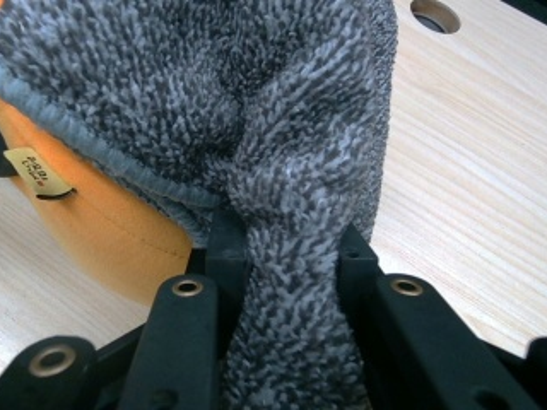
> How far is the surface at (122, 224) away from the grey towel located at (223, 110)?
4.4 centimetres
> Depth of the surface at (505, 40) from the viewer?
36.6 centimetres
> Tell me the distance from the viewpoint to the grey towel located at (223, 110).
8.0 centimetres
> Find the distance between the surface at (354, 166) and the camera.
7.5 centimetres
> What is the distance between the camera and the surface at (467, 142)?
28.6 centimetres
> Compute the depth of the surface at (339, 188) in camera coordinates.
7.5 centimetres
